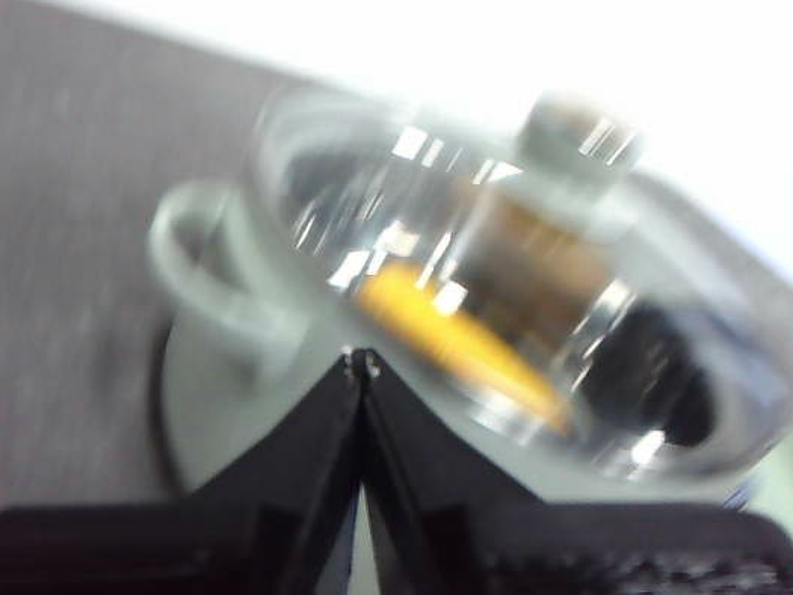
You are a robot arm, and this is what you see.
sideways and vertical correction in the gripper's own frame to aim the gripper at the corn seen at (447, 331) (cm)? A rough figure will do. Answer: right by 4 cm, then down by 8 cm
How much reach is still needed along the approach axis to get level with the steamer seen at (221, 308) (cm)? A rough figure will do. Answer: approximately 7 cm
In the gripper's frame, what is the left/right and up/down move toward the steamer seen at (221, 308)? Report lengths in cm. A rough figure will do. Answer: left by 4 cm, then down by 2 cm
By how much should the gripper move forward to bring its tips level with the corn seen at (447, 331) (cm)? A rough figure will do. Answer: approximately 17 cm
